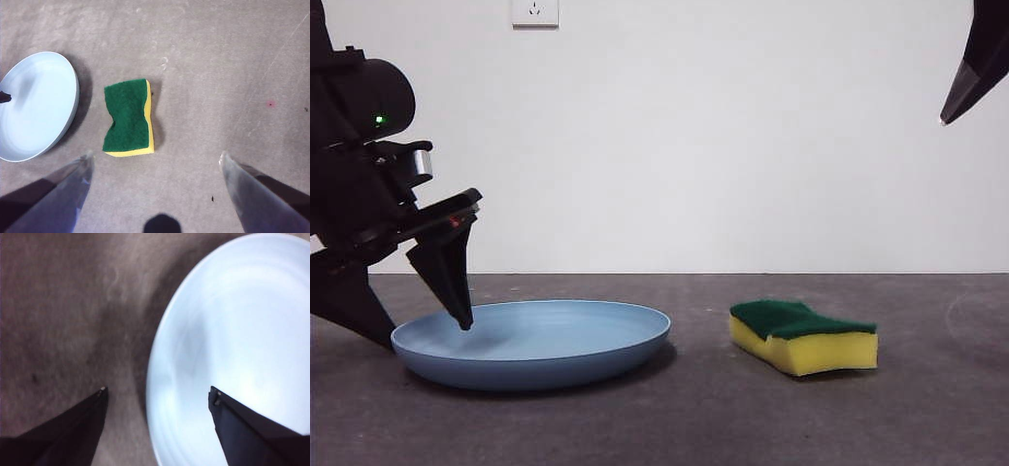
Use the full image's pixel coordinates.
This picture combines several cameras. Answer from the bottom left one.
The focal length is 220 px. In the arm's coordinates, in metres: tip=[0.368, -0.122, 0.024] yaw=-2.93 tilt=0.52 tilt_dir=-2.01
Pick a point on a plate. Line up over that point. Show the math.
Plate: pixel (232, 344)
Where the gripper would land: (154, 392)
Offset right in the picture ≈ 0.060 m
Offset up in the picture ≈ 0.032 m
Picture right, in the arm's axes = (cos(yaw), sin(yaw)) = (cos(-2.93), sin(-2.93)) = (-0.978, -0.210)
Picture up, in the arm's axes = (-sin(yaw), cos(yaw)) = (0.210, -0.978)
Move = offset right × picture right + offset up × picture up = 0.060 × (-0.978, -0.210) + 0.032 × (0.210, -0.978) = (-0.052, -0.044) m
New position = tip + move = (0.368, -0.122) + (-0.052, -0.044) = (0.316, -0.166) m
Distance to move = √((-0.052)² + (-0.044)²) = 0.068 m
Lined up before moving (within 0.02 m)? 0.068 ≥ 0.02, so no
